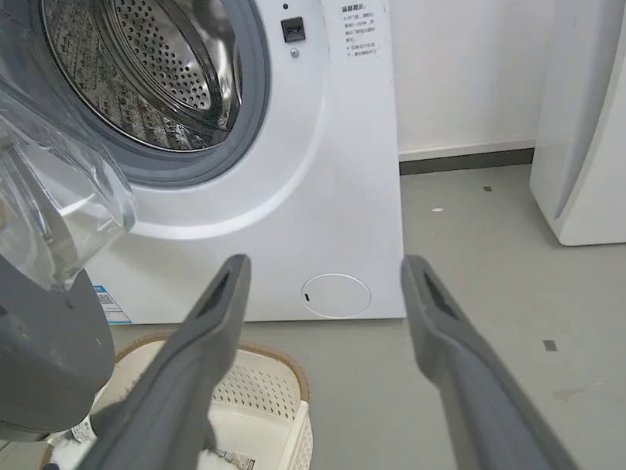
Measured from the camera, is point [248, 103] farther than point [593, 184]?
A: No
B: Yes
A
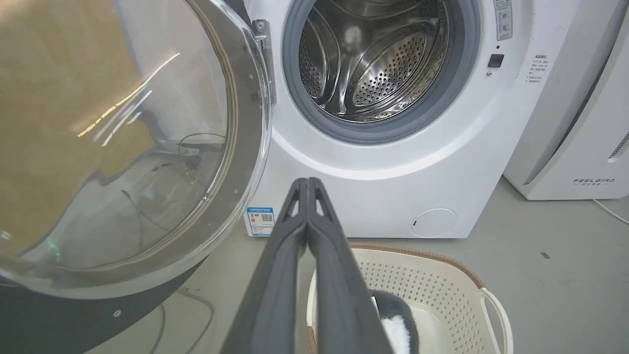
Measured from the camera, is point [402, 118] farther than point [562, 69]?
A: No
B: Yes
A
